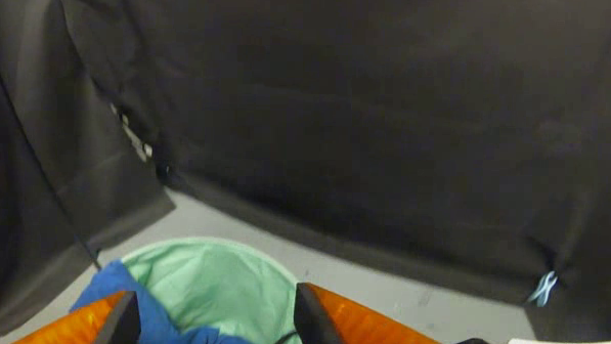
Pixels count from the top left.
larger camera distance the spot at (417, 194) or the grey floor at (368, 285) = grey floor at (368, 285)
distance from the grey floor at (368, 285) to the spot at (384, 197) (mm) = 338
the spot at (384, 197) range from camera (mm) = 797
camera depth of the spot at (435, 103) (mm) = 607
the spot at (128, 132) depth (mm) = 872
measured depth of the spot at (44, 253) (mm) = 821
